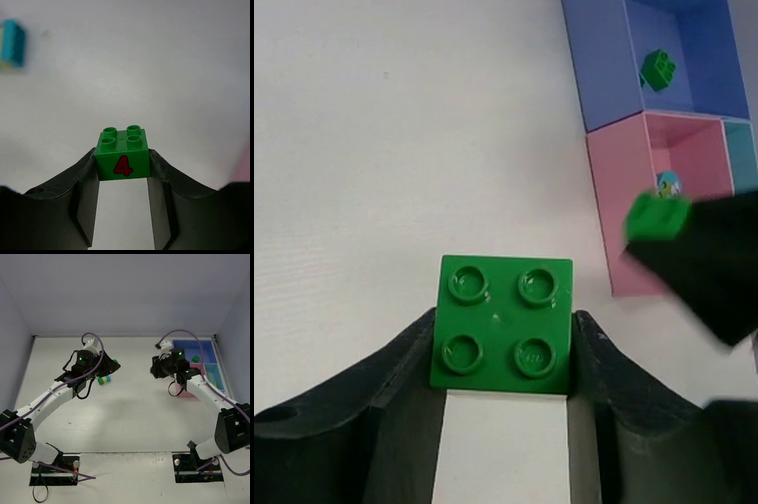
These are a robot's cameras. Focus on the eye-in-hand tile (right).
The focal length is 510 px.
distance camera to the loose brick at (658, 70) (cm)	56.7
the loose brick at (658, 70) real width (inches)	1.5
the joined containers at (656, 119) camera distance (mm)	479
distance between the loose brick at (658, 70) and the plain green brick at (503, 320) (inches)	20.9
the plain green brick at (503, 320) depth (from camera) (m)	0.117
